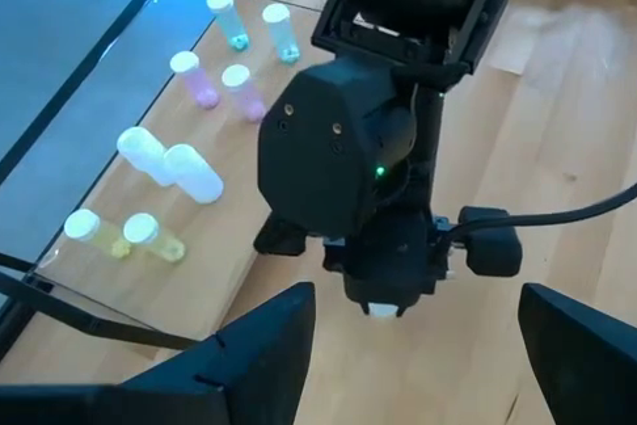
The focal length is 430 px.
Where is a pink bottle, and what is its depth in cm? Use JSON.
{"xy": [185, 66], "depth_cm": 41.9}
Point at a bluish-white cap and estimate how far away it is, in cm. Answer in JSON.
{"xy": [83, 219], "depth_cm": 36.3}
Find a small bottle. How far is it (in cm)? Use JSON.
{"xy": [144, 232], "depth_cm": 35.4}
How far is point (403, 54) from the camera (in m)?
0.21
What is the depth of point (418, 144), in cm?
25.3
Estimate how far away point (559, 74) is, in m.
0.51
